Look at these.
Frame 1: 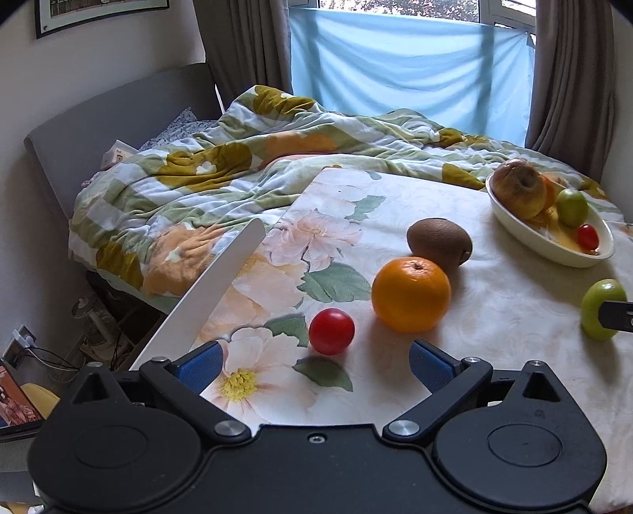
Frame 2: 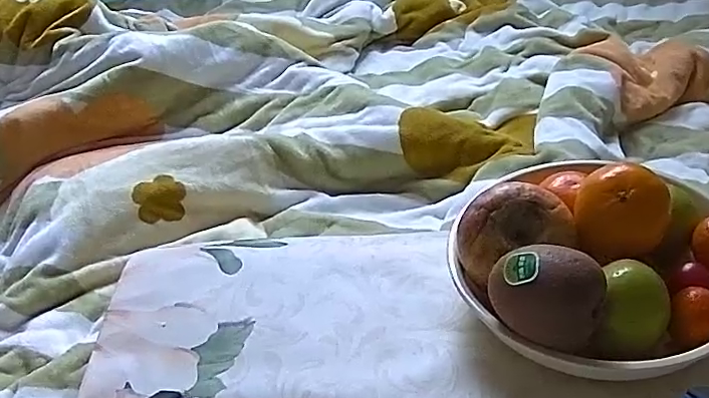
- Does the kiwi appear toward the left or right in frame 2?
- right
